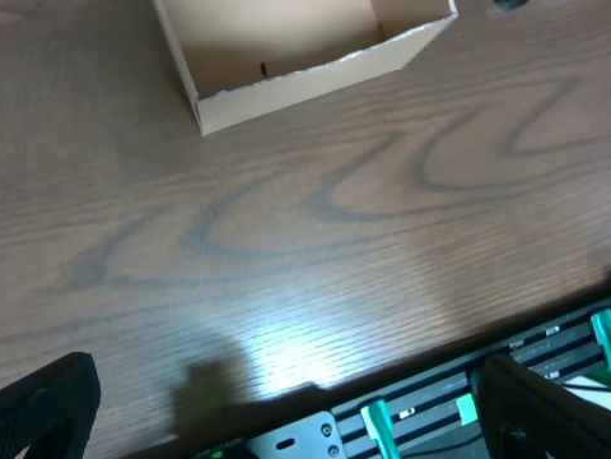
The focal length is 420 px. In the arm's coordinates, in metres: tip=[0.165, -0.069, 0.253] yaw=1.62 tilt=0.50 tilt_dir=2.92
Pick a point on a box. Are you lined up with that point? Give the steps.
Box: pixel (269, 52)
Where the gripper would land: (237, 277)
Offset right in the picture ≈ 0.025 m
Offset up in the picture ≈ 0.197 m
Picture right, in the arm's axes = (cos(yaw), sin(yaw)) = (cos(1.62), sin(1.62)) = (-0.049, 0.999)
Picture up, in the arm's axes = (-sin(yaw), cos(yaw)) = (-0.999, -0.049)
Move = offset right · picture right + offset up · picture up = 0.025 · (-0.049, 0.999) + 0.197 · (-0.999, -0.049) = (-0.198, 0.015) m
New position = tip + move = (0.165, -0.069) + (-0.198, 0.015) = (-0.033, -0.054) m
Length of the move = √((-0.198)² + 0.015²) = 0.199 m
Lined up (within 0.02 m)? 0.199 ≥ 0.02, so no
